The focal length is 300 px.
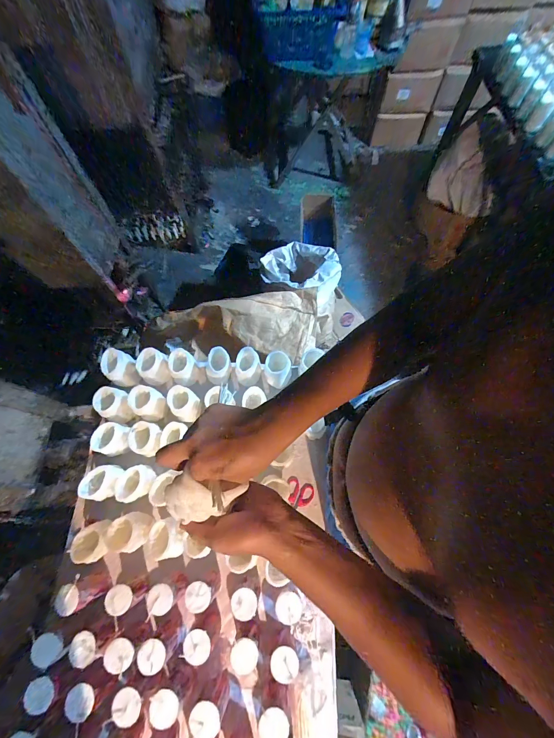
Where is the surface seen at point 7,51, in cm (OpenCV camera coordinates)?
(-55.7, -65.7, 62.2)

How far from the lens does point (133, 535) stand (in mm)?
618

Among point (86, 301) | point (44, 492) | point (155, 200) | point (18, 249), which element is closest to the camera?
point (44, 492)

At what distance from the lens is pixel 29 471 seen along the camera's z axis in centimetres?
66.3

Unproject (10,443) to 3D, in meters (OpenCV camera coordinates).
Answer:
(-0.550, 0.154, 0.621)

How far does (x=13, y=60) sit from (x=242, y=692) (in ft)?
4.503

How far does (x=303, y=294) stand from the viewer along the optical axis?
100.9 centimetres

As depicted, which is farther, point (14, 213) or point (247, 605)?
point (14, 213)

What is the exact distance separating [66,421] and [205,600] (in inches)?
20.69

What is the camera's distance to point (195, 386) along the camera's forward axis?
0.774 meters

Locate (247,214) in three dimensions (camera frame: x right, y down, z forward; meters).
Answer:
(-0.187, -0.992, 1.926)

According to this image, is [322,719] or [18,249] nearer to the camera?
[322,719]

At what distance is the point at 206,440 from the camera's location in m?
0.330

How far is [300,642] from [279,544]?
449 mm

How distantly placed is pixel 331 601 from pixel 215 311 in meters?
0.807

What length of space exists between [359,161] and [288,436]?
238.3 centimetres

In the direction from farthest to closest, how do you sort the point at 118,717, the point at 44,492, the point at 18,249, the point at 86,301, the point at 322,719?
the point at 86,301 → the point at 18,249 → the point at 44,492 → the point at 322,719 → the point at 118,717

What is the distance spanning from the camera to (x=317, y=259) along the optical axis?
3.989 ft

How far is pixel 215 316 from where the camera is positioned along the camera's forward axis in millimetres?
968

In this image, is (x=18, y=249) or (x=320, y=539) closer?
(x=320, y=539)

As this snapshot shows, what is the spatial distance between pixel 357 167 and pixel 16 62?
2016mm

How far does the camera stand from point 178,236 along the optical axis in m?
1.781

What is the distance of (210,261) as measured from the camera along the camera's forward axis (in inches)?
70.17
